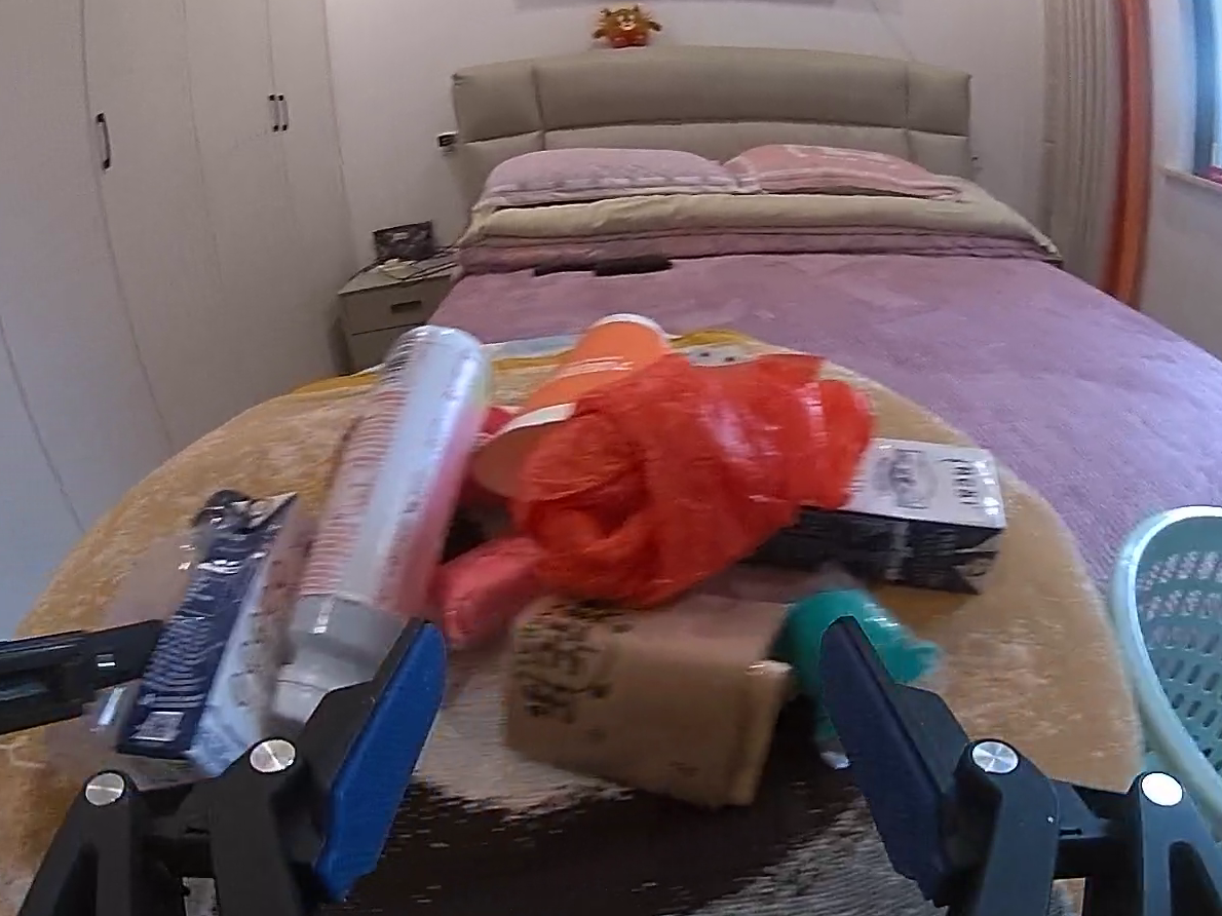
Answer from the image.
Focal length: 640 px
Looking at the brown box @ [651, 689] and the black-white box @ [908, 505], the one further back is the black-white box.
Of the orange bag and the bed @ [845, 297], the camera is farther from the bed.
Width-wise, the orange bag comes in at 2.7 inches.
